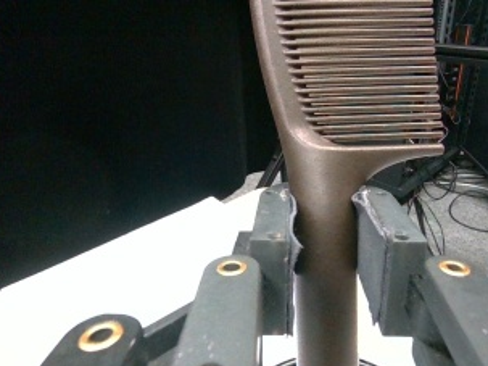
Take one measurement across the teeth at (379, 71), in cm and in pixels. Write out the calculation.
Real span ≈ 3.9 cm
Endpoints: (290, 71), (435, 71)
Span in pixels = 435 - 290 = 145 px
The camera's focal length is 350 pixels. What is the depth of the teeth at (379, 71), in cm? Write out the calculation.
Depth = focal length * real span / span in pixels = 350 * 3.9 / 145 = 9.4 cm
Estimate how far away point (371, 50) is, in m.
0.093
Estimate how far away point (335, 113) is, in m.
0.096
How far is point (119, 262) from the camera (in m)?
0.375
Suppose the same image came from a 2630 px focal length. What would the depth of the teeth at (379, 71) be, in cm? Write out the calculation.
Depth = focal length * real span / span in pixels = 2630 * 3.9 / 145 = 70.7 cm
